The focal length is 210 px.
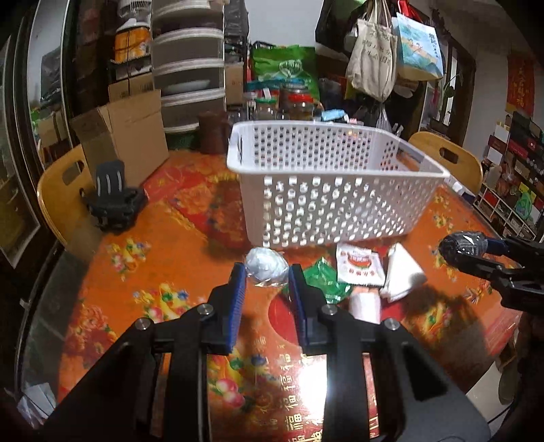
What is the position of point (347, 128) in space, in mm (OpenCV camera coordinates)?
(157, -168, 361)

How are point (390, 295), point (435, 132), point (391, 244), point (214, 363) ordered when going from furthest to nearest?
point (435, 132), point (391, 244), point (390, 295), point (214, 363)

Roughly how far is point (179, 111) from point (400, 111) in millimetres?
1107

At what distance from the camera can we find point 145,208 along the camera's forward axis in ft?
1.14

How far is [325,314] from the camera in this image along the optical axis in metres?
0.07

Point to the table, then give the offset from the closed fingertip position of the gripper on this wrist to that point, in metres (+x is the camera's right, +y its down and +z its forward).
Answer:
(163, 258), offset (-0.140, 0.025, 0.126)

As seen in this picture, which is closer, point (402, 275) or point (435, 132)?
point (402, 275)

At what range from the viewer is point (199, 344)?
57 mm

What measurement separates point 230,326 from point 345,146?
39.9 cm

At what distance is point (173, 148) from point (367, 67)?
0.89 meters

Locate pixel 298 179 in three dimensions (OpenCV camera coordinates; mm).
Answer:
(29, -33, 191)

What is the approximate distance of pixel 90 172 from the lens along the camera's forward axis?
1.093 feet

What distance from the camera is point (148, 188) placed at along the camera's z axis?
0.40m

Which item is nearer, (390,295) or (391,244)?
(390,295)

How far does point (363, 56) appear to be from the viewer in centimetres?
67.4

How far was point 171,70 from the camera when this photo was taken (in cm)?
43.7

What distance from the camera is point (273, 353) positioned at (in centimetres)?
16.8

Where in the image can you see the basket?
(333, 190)

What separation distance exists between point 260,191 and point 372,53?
96.0 centimetres

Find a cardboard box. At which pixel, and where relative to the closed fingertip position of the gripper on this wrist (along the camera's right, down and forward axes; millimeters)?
[126, 143], offset (-284, -180, 206)
